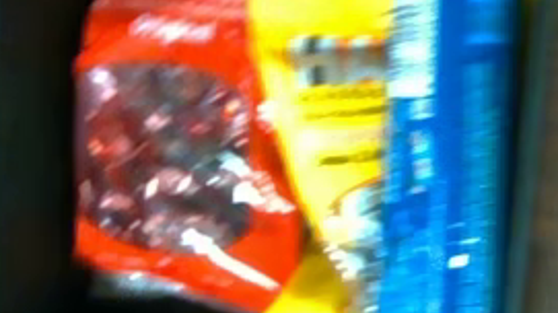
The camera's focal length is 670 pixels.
(1) From point (132, 141), how far is point (276, 87)?
(A) 6.9 centimetres (B) 19.5 centimetres (C) 9.7 centimetres (D) 13.8 centimetres
Solution: (A) 6.9 centimetres
(2) From point (208, 13), how far is point (147, 196)?
(A) 57.1 centimetres (B) 15.0 centimetres (C) 29.3 centimetres (D) 7.7 centimetres
Solution: (D) 7.7 centimetres
(3) From point (486, 130), how far is point (342, 281)?
(A) 8.2 centimetres (B) 16.8 centimetres
Solution: (A) 8.2 centimetres
(4) What depth does the camera see point (208, 13) at?
(A) 69.5 centimetres (B) 16.8 centimetres (C) 43.3 centimetres (D) 27.0 centimetres
Solution: (D) 27.0 centimetres
(5) what depth is point (486, 130) at
(A) 20.9 centimetres (B) 13.1 centimetres
Solution: (A) 20.9 centimetres
